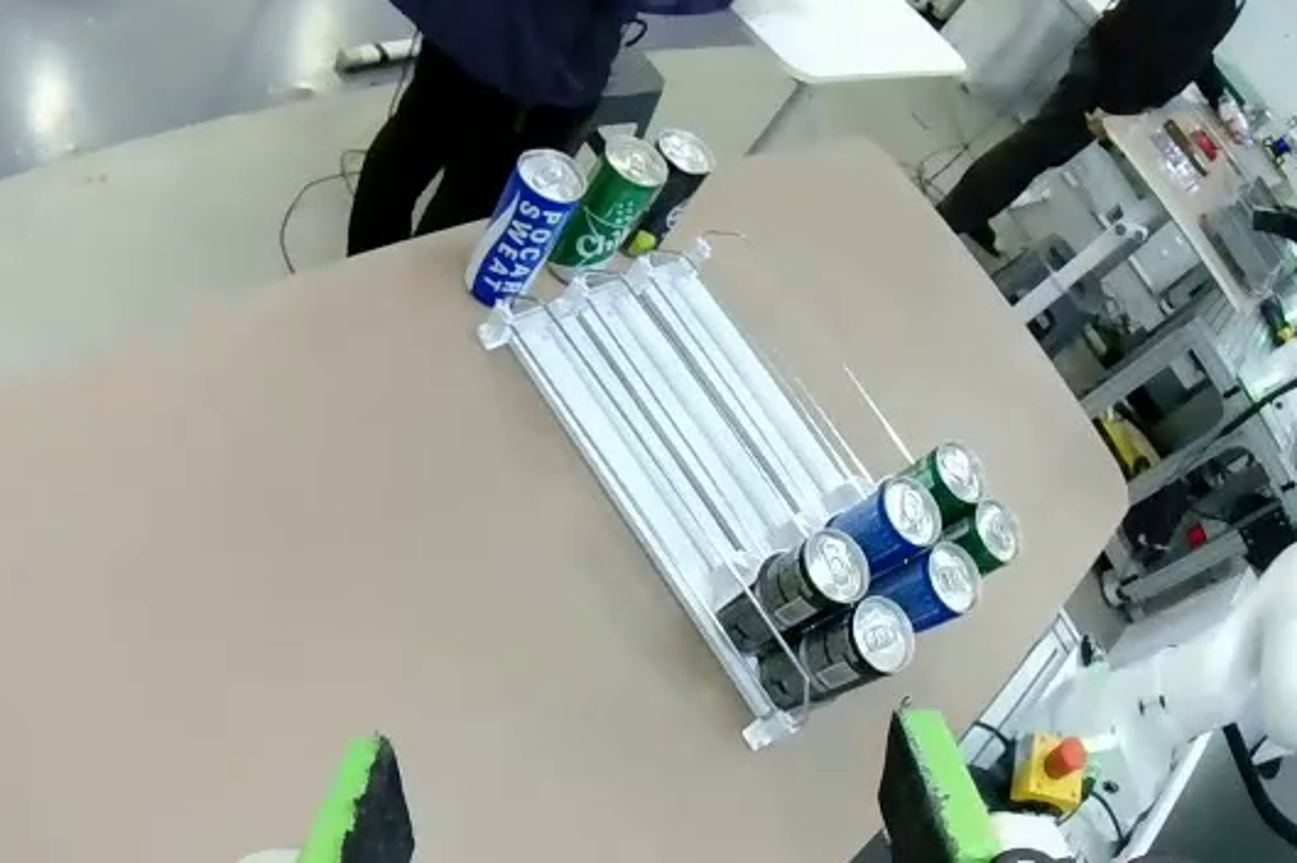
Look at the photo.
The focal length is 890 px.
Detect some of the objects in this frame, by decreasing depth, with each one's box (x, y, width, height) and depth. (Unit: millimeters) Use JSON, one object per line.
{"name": "white table", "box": [1015, 101, 270, 223], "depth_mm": 1776}
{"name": "red emergency stop button", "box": [1044, 738, 45, 42], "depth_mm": 808}
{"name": "white can rack", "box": [481, 238, 392, 512], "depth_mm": 711}
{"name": "black soda can", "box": [625, 127, 91, 130], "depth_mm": 693}
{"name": "green soda can", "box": [549, 135, 118, 147], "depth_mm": 638}
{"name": "green soda can", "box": [902, 444, 84, 81], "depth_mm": 617}
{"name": "green soda can", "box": [944, 500, 78, 76], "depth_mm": 606}
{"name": "blue soda can", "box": [466, 150, 120, 156], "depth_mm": 597}
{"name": "blue soda can", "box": [829, 476, 112, 100], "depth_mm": 573}
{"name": "blue soda can", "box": [873, 542, 108, 91], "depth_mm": 564}
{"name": "black soda can", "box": [718, 530, 152, 125], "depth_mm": 545}
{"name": "black soda can", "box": [760, 596, 155, 115], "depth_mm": 544}

